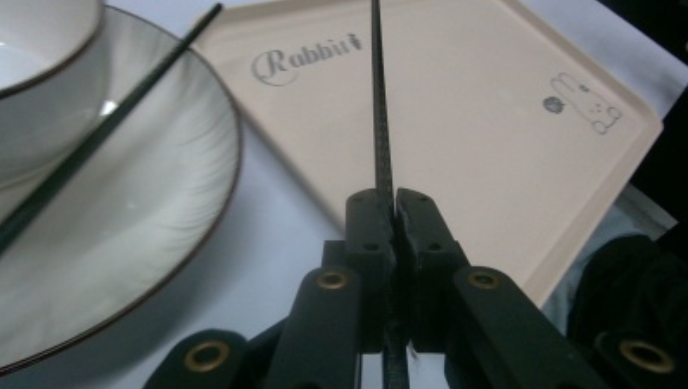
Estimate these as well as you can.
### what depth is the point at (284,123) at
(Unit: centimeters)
22.7 cm, roughly.

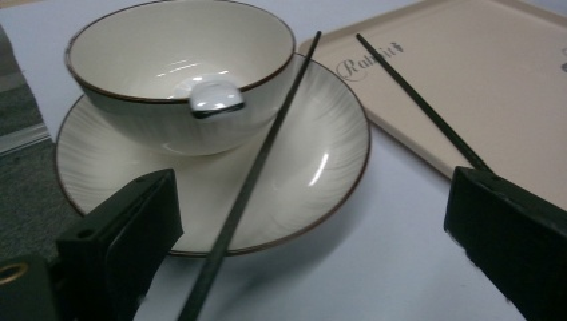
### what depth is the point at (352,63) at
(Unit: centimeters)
28.6 cm, roughly.

